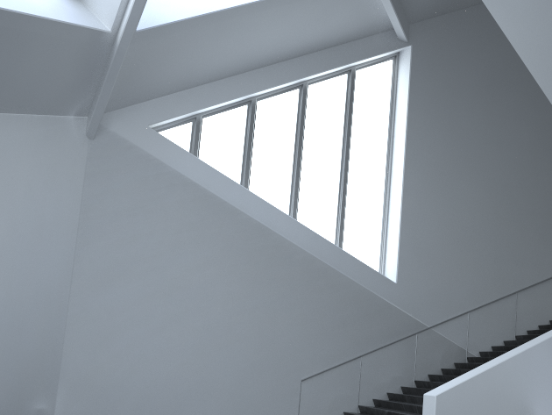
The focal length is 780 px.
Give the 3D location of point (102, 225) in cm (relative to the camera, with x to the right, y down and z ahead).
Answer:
(-342, 36, 1516)

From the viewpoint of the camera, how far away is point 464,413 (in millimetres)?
10411

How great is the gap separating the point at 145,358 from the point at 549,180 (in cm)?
1200

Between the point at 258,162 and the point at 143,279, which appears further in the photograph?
the point at 258,162

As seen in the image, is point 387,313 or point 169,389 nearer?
point 169,389

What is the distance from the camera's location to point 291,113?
18.3m

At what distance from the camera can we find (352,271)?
1778 cm

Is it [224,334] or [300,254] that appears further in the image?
[300,254]

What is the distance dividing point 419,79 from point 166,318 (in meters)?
8.76

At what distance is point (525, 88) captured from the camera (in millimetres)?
21136

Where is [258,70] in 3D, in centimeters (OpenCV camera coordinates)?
(-39, -301, 1739)

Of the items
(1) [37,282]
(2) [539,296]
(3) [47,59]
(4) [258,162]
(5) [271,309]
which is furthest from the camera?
(2) [539,296]

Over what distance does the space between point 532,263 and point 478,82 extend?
15.8 ft

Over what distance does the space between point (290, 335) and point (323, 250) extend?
208cm

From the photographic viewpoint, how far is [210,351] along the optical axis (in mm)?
15841

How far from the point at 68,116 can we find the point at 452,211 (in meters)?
9.66

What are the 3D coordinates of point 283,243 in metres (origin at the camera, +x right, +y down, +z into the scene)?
(0.16, 0.79, 17.03)

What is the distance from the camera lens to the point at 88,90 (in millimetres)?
14558

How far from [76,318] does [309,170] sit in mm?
6635

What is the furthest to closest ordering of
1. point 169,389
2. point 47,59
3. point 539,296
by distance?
point 539,296, point 169,389, point 47,59

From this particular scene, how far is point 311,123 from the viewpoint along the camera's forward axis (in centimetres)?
1857

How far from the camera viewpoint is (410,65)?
1945 cm

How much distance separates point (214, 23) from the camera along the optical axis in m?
15.2
